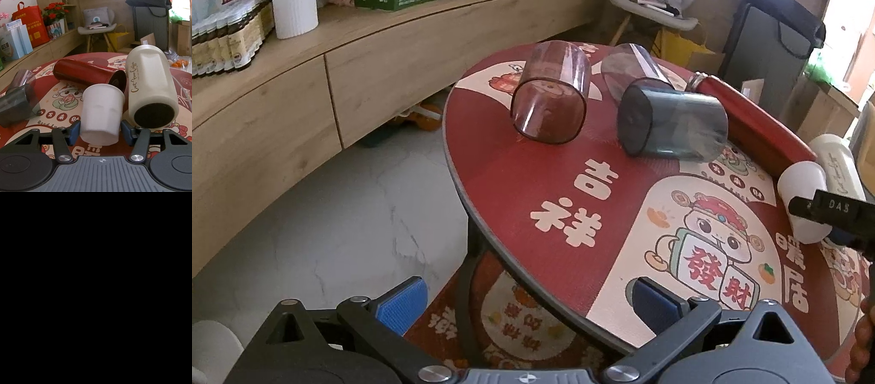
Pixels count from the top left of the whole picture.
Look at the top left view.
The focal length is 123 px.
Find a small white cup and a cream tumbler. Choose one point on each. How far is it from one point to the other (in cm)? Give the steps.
Small white cup: at (101, 114), depth ≈ 14.0 cm
Cream tumbler: at (149, 87), depth ≈ 14.3 cm
Offset across the image ≈ 6.8 cm
Depth offset = 14.3 - 14.0 = 0.3 cm
Distance = √(offset across the image² + depth offset²) = √(6.8² + 0.3²) = 6.8 cm
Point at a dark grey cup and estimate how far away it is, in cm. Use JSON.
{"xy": [14, 105], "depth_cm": 18.3}
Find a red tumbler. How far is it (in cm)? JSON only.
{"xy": [87, 75], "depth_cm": 23.1}
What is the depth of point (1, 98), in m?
0.18
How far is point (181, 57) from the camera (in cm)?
138.7
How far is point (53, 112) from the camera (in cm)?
23.5
